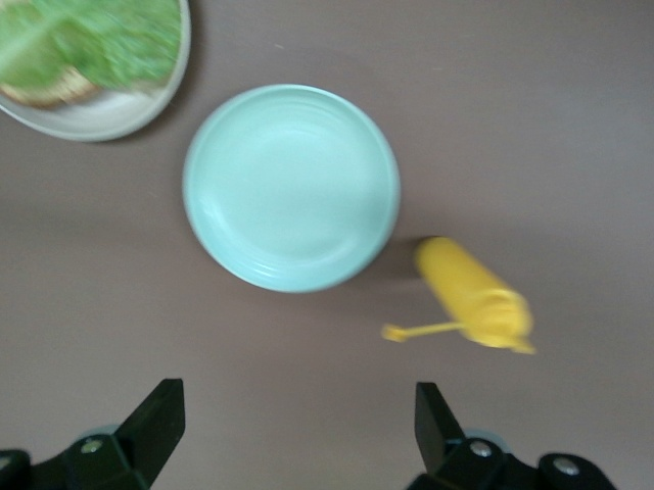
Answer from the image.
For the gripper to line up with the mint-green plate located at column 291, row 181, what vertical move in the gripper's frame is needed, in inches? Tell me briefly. A correction of 3.8 in up.
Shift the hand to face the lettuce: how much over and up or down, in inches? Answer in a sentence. The move is 6.2 in to the left and 8.1 in up.
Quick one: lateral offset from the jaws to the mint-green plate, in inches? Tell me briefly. Maybe 1.0 in to the left.
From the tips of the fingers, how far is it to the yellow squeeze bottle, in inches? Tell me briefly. Looks like 7.0 in.
